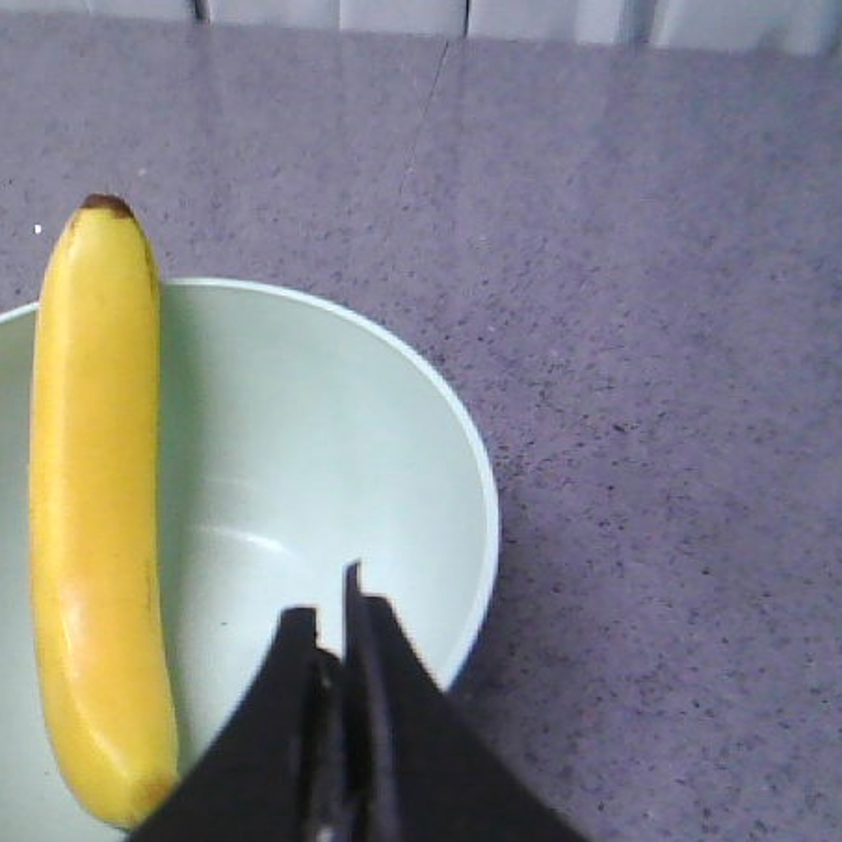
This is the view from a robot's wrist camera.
The banana is fixed in place; which horizontal direction should the bowl at pixel x=346, y=447 be shifted to reach it? left
Given a 0.061 metres finger opening, is the banana too wide? Write 1 for yes and 0 for no. 0
